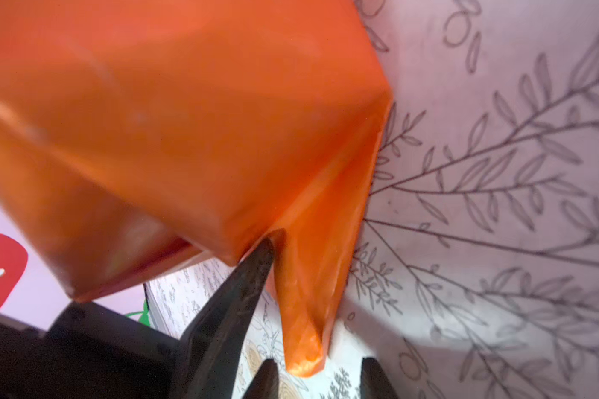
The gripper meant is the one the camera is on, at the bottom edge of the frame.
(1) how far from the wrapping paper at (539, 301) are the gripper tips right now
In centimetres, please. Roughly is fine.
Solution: Roughly 7 centimeters
